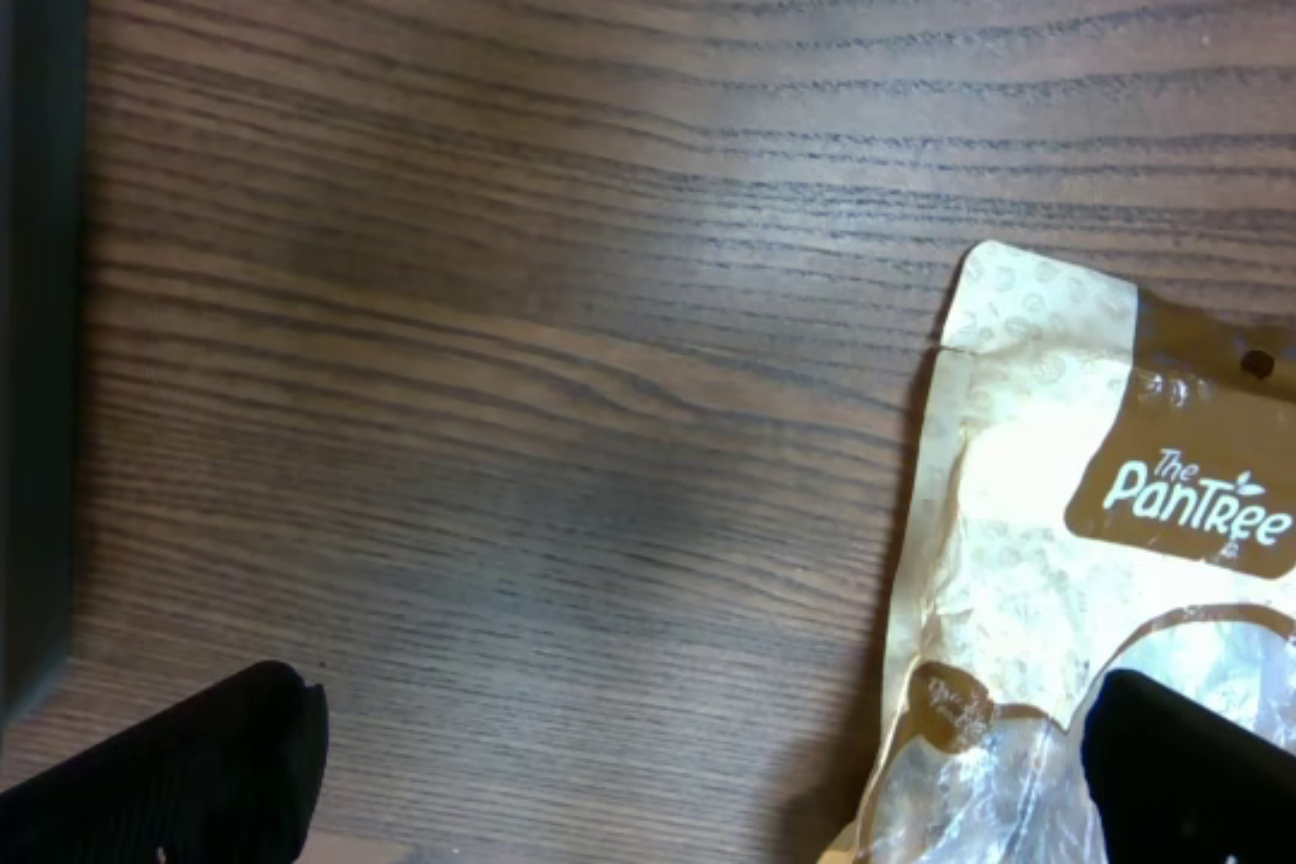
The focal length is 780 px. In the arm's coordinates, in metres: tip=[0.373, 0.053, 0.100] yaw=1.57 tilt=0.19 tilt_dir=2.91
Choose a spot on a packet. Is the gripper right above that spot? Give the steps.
Packet: pixel (1179, 493)
Spot straight below the gripper: (660, 455)
Offset right in the image ≈ 0.128 m
Offset up in the image ≈ -0.005 m
Image right, in the arm's axes = (cos(yaw), sin(yaw)) = (cos(1.57), sin(1.57)) = (0.001, 1.000)
Image up, in the arm's axes = (-sin(yaw), cos(yaw)) = (-1.000, 0.001)
Move = offset right * image right + offset up * image up = 0.128 * (0.001, 1.000) + (-0.005) * (-1.000, 0.001) = (0.005, 0.128) m
Target = tip + move = (0.373, 0.053) + (0.005, 0.128) = (0.378, 0.181) m
Distance to move = sqrt(0.005^2 + 0.128^2) = 0.128 m
Lined up (within 0.02 m)? 0.128 >= 0.02, so no
